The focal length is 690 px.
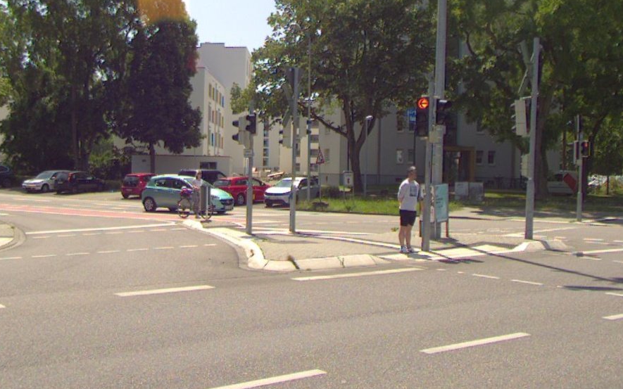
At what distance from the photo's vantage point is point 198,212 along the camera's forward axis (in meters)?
21.8

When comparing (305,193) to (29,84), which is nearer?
(305,193)

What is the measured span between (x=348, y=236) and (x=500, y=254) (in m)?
3.66

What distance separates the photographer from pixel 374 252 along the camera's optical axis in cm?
1304

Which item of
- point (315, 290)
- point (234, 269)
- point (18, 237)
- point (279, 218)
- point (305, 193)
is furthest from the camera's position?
point (305, 193)

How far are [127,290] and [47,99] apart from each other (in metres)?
55.5

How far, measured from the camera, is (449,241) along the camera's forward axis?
15.9 metres

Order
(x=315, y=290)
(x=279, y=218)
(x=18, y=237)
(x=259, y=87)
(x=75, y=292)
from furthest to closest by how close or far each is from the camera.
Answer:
(x=259, y=87), (x=279, y=218), (x=18, y=237), (x=315, y=290), (x=75, y=292)

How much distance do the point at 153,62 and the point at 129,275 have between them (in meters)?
52.1

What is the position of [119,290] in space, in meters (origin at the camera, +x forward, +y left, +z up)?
(8.56, 2.45, -1.18)

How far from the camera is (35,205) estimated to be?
2676 centimetres

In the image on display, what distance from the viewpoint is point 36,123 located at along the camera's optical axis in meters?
60.7

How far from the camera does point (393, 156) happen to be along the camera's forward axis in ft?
211

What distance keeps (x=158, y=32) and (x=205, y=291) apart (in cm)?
5453

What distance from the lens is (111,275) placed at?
9745 millimetres

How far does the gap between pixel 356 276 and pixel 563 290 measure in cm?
270

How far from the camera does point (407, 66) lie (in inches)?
1720

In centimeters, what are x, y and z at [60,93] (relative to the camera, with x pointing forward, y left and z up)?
(5967, 2256, 878)

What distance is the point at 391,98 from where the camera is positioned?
53.2m

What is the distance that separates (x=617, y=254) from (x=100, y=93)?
5339 cm

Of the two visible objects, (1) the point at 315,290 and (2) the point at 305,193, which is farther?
(2) the point at 305,193

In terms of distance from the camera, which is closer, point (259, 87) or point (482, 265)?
point (482, 265)

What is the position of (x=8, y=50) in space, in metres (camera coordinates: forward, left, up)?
(61.86, 28.73, 13.09)
